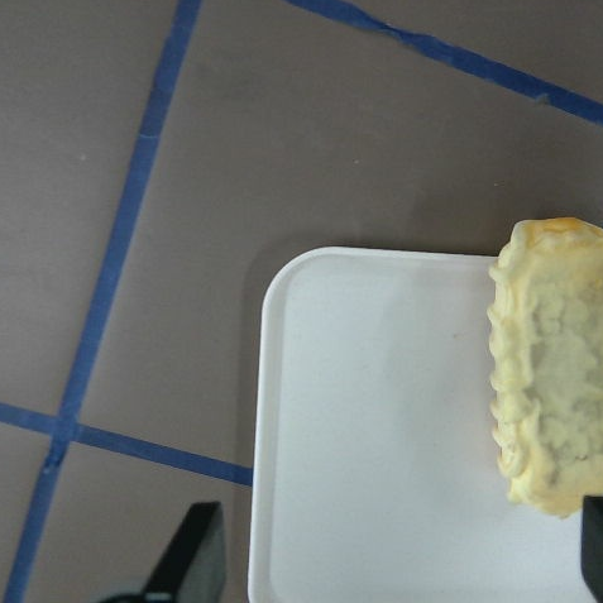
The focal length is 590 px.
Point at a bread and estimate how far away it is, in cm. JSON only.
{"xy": [564, 349], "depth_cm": 27.2}
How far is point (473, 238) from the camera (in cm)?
30.2
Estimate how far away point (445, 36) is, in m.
0.283
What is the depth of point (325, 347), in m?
0.301
